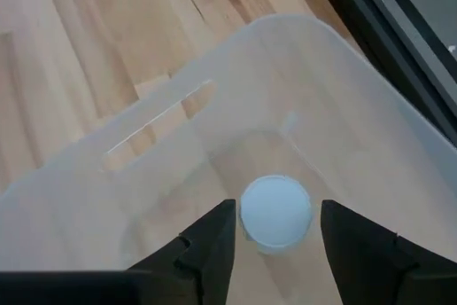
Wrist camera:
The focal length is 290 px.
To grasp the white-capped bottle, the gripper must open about three centimetres.
